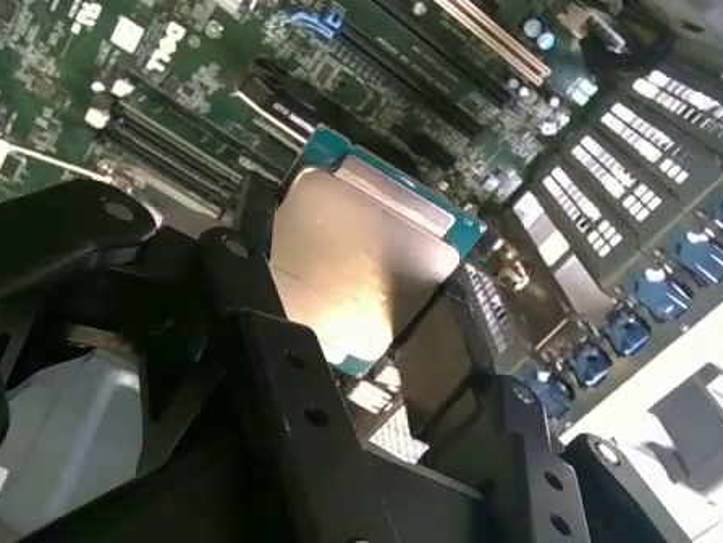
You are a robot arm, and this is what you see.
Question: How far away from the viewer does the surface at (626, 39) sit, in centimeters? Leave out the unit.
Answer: 27.7

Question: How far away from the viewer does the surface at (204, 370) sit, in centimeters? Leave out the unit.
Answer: 9.7

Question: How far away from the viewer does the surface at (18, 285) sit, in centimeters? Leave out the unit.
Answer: 7.8

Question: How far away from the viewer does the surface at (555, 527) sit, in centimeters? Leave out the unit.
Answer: 8.2

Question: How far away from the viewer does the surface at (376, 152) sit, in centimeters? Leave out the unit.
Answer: 33.9

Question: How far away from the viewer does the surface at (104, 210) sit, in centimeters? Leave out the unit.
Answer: 10.1

